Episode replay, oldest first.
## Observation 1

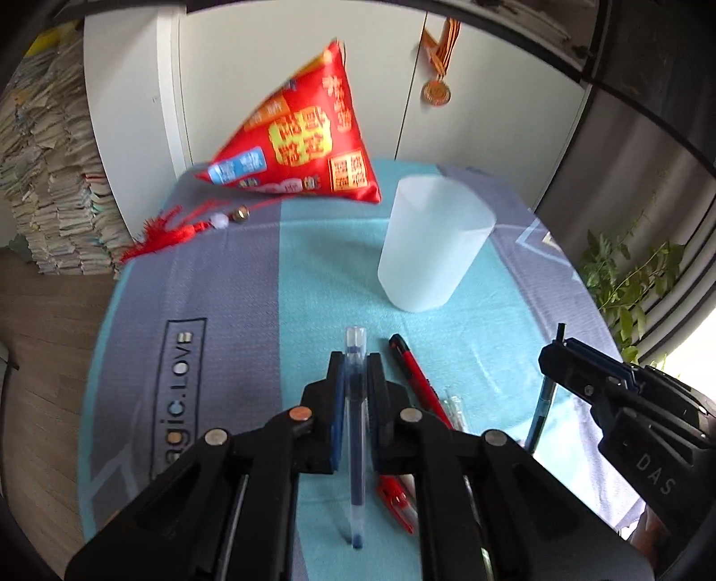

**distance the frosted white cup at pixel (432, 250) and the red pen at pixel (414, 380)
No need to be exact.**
approx. 9 cm

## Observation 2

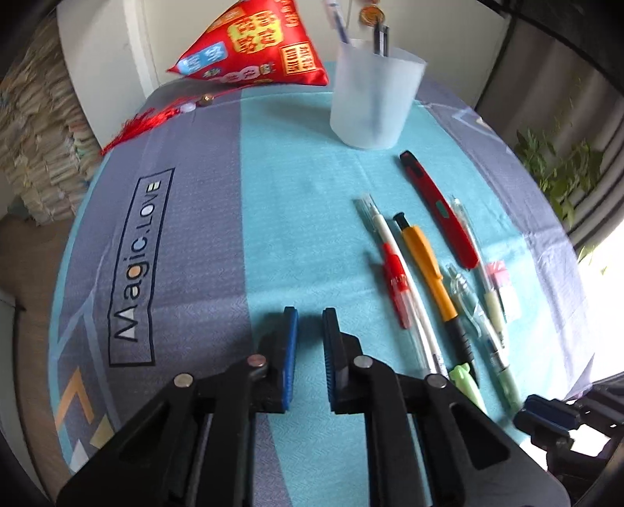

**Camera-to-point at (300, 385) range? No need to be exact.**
approx. 11 cm

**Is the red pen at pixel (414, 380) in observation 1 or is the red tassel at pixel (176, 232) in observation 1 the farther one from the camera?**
the red tassel

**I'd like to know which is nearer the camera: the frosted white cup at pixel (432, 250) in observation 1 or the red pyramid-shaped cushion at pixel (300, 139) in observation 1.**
the frosted white cup

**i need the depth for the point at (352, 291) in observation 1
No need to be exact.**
approx. 24 cm

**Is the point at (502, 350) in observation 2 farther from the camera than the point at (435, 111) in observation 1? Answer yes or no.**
no

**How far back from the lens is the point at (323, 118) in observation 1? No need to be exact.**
approx. 24 cm

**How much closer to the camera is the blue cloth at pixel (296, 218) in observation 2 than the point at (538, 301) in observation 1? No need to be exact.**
11 cm

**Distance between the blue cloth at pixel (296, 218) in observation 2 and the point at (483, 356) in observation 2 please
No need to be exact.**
approx. 16 cm

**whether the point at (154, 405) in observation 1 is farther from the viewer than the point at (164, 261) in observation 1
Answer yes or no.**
no

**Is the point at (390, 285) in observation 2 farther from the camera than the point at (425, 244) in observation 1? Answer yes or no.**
no

